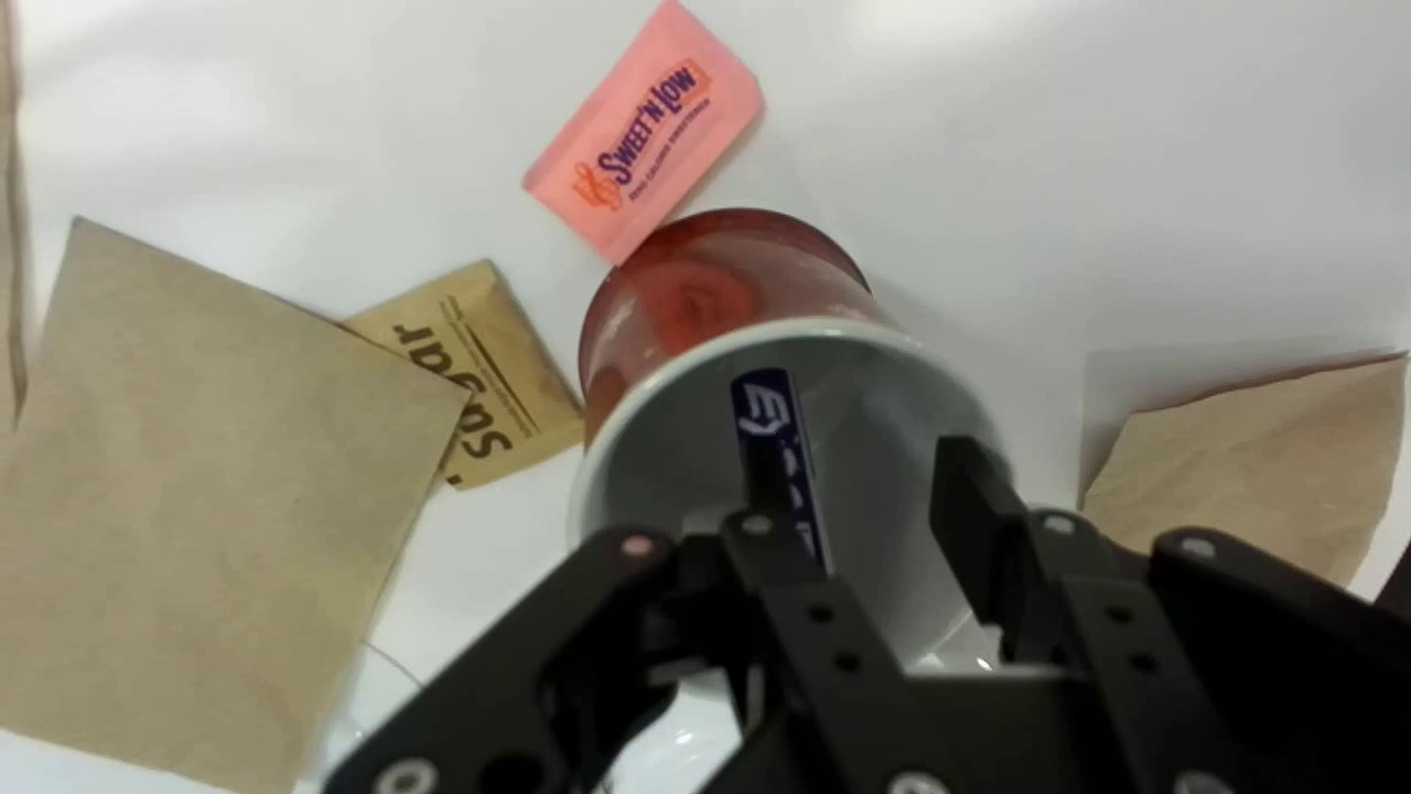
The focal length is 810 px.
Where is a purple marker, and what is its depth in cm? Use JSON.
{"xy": [767, 401], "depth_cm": 19.3}
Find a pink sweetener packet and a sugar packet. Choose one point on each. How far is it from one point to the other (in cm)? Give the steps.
Pink sweetener packet: at (650, 132), depth ≈ 20.5 cm
Sugar packet: at (474, 376), depth ≈ 23.3 cm
Gap across the image ≈ 8.1 cm
Depth gap = 23.3 - 20.5 = 2.8 cm
Straight-line distance = √(gap across the image² + depth gap²) = √(8.1² + 2.8²) = 8.6 cm
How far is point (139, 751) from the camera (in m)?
0.27
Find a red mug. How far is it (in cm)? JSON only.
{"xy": [772, 270], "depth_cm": 18.1}
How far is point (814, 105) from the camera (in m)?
0.21
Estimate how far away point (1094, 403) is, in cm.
26.5
